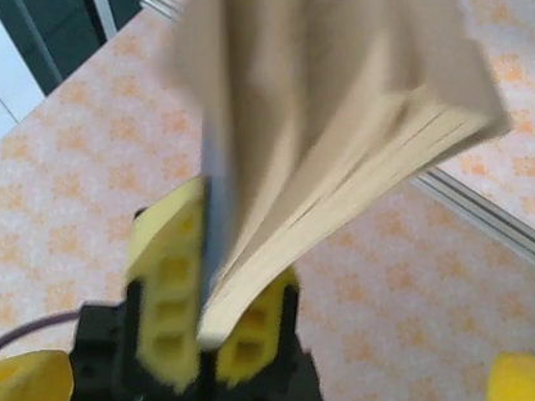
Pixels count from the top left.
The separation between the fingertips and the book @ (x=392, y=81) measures 5.8 cm.
